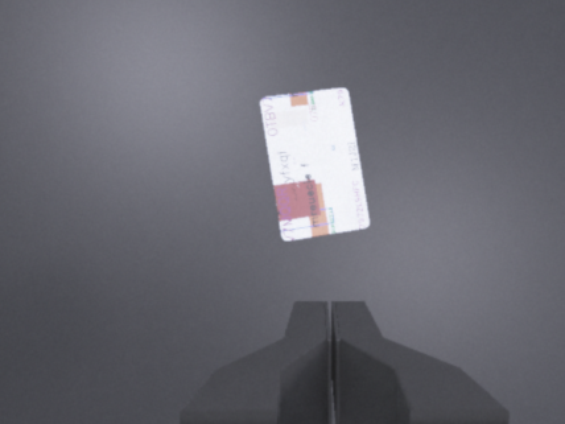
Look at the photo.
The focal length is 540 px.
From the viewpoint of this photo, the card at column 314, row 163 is 32.1 centimeters away.
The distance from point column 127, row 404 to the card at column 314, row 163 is 17.5 centimeters.
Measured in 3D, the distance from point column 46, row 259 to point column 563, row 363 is 31.9 centimeters.
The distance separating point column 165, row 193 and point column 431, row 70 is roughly 18.0 centimeters.
